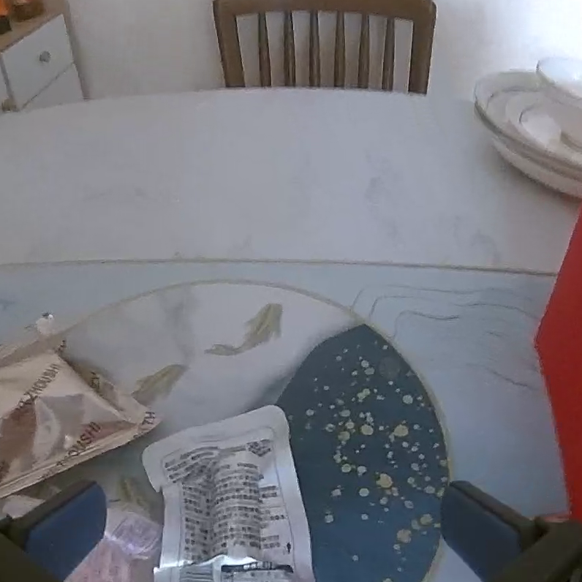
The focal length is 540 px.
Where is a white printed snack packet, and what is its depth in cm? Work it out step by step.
Position in the image: (236, 542)
Opposite edges: (161, 545), (305, 519)
Apparent span = √((305 - 161)² + (545 - 519)²) = 146 px
Real span ≈ 6.3 cm
Distance = focal length · real span / apparent span = 540 · 6.3 / 146 = 23.3 cm
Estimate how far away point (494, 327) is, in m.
0.291
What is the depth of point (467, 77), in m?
1.003
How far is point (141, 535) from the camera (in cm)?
22.4
